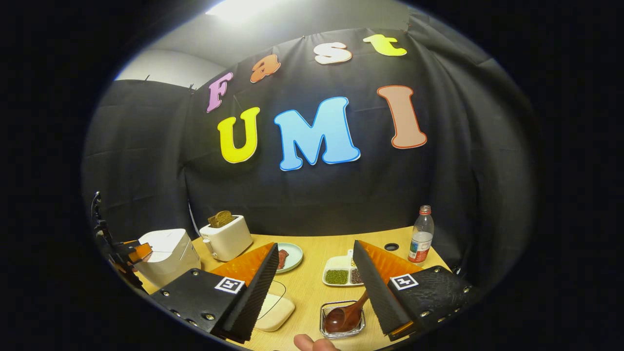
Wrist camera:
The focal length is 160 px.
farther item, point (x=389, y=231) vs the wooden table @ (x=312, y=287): point (x=389, y=231)
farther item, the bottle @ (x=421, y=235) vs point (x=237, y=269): bottle @ (x=421, y=235)
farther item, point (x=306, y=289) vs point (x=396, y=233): point (x=396, y=233)
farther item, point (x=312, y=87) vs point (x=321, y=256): point (x=312, y=87)
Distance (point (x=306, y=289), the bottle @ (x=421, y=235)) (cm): 35
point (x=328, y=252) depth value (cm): 51
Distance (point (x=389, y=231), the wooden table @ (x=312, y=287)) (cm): 39
